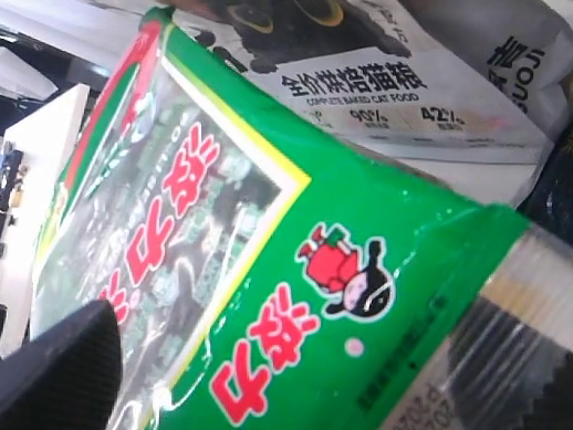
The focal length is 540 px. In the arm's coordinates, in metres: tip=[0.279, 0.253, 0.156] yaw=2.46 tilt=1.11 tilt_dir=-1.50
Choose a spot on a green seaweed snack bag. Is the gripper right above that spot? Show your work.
Green seaweed snack bag: at (256, 261)
Going straight down, the gripper lands at: (283, 369)
Gap right in the picture ≈ -0.001 m
Gap up in the picture ≈ 0.024 m
Picture right, in the arm's axes = (cos(yaw), sin(yaw)) = (cos(2.46), sin(2.46)) = (-0.777, 0.630)
Picture up, in the arm's axes = (-sin(yaw), cos(yaw)) = (-0.630, -0.777)
Move = gap right * picture right + gap up * picture up = -0.001 * (-0.777, 0.630) + 0.024 * (-0.630, -0.777) = (-0.014, -0.019) m
Target = tip + move = (0.279, 0.253) + (-0.014, -0.019) = (0.265, 0.234) m
Length of the move = sqrt((-0.014)^2 + (-0.019)^2) = 0.024 m
Lined up (within 0.02 m)? 0.024 >= 0.02, so no
